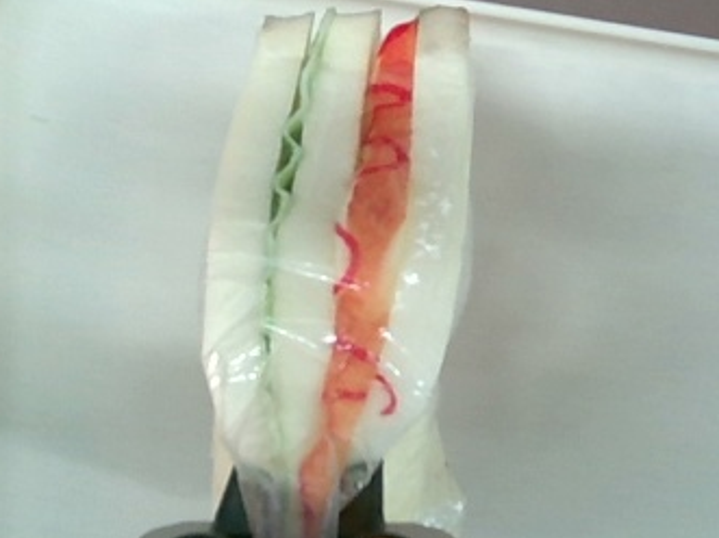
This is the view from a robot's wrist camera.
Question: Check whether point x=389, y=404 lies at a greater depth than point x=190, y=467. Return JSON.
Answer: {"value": false}

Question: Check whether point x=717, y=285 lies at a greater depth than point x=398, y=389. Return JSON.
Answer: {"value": true}

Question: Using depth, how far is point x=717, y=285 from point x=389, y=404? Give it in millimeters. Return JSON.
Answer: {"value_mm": 154}

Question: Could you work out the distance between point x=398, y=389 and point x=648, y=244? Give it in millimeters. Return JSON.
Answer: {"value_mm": 137}

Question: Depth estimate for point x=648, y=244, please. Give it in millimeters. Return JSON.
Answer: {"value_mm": 247}

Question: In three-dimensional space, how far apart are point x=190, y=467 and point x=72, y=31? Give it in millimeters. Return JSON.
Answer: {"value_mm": 141}

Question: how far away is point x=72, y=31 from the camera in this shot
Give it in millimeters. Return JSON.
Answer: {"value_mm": 234}

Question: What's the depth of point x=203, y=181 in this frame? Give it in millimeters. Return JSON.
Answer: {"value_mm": 247}

